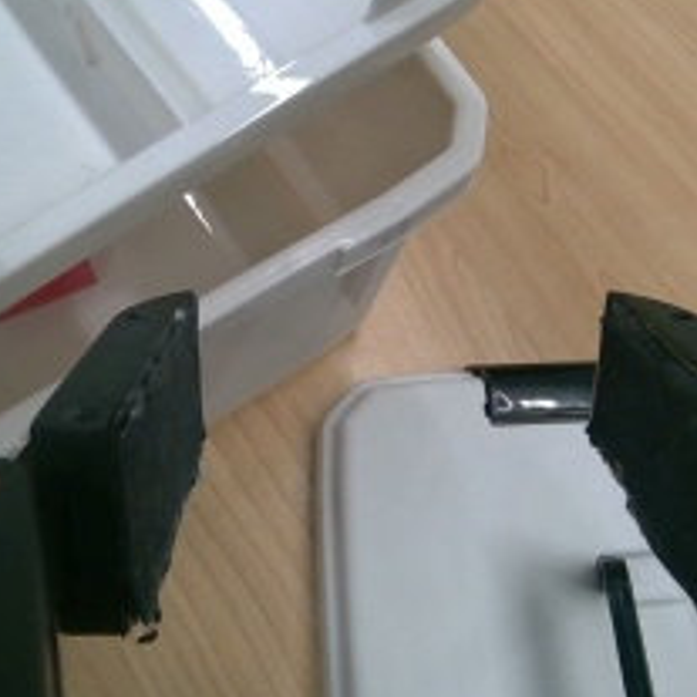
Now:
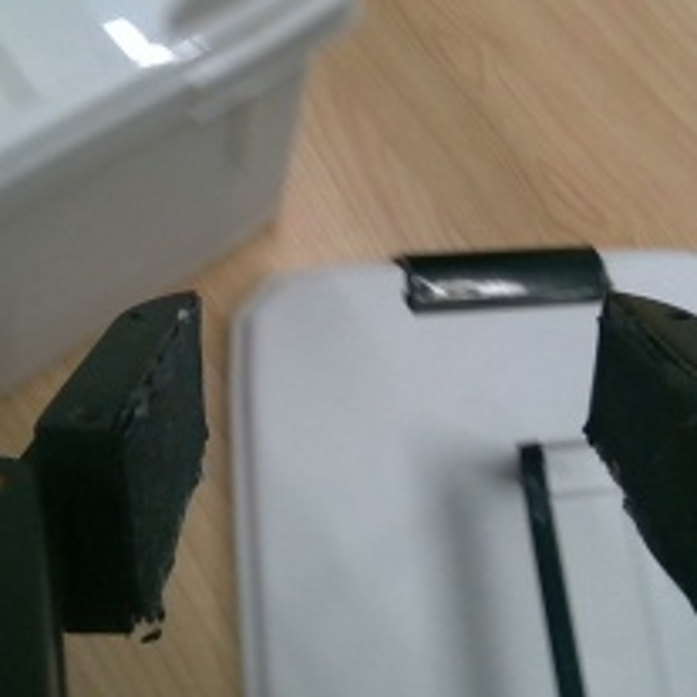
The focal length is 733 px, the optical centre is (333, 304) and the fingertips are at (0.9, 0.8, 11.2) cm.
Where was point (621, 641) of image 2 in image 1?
out of view
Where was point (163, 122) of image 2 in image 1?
[313, 280]
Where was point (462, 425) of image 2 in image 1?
[540, 534]
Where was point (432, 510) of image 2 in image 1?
[511, 615]
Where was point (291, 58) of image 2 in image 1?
[413, 226]
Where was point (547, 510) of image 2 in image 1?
[632, 618]
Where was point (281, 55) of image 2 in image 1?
[406, 225]
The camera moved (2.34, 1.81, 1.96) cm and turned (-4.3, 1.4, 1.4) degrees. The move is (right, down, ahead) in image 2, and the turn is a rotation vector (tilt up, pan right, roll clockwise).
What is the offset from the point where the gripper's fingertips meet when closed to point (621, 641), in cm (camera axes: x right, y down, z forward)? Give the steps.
Match in image 1: out of view, so can't triangulate
Depth ≈ 21.0 cm
Right of the camera = (x - centre x) · depth / focal length = (621 - 333) · 21.0 / 733 = 8.3 cm
Down from the camera = (y - centre y) · depth / focal length = (641 - 304) · 21.0 / 733 = 9.7 cm
From the fingertips = (right, down, depth) - fingertips = (8.3, 9.7, 21.0) - (0.9, 0.8, 11.2) = (7.4, 8.9, 9.8) cm
Is that point where the fingertips would close? no
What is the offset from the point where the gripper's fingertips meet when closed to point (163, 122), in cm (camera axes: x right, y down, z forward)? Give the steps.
Match in image 1: (313, 280)
Lens distortion: small
With the camera's turn undone = (313, 280) rotated by (4.3, -1.4, -1.4) degrees = (294, 225)
Shift in x = 294 - 163 = 131 px
Pixels from centre = 294 - 333 = -39 px
Depth = (focal length · move right - pixels from centre · move ahead) / shift = (733 · 2.34 - (-39) · 1.96) / 131 = (1715.22 - (-76.44)) / 131 = 1791.66 / 131 = 13.7 cm
Right of the camera = (x - centre x) · depth / focal length = (163 - 333) · 13.7 / 733 = -3.2 cm
Down from the camera = (y - centre y) · depth / focal length = (122 - 304) · 13.7 / 733 = -3.4 cm
From the fingertips = (right, down, depth) - fingertips = (-3.2, -3.4, 13.7) - (0.9, 0.8, 11.2) = (-4.1, -4.2, 2.5) cm
Is that point where the fingertips would close? no
